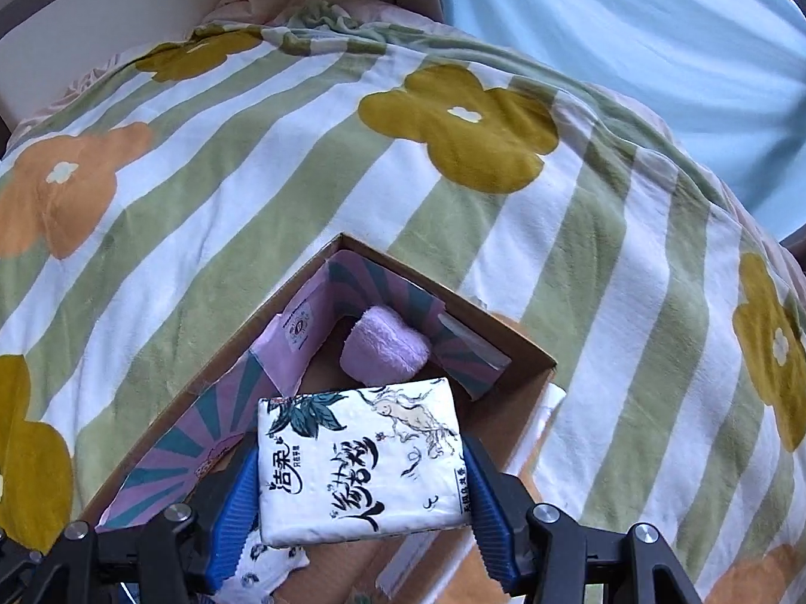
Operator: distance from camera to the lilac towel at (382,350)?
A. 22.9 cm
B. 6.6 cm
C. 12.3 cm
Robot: A
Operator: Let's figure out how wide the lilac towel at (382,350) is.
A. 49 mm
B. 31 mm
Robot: A
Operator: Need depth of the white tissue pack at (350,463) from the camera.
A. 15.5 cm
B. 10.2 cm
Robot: B
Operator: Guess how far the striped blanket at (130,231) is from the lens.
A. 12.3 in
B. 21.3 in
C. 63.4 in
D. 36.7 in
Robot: A
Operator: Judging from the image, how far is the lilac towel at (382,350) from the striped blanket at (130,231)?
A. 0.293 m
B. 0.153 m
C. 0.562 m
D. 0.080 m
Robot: A
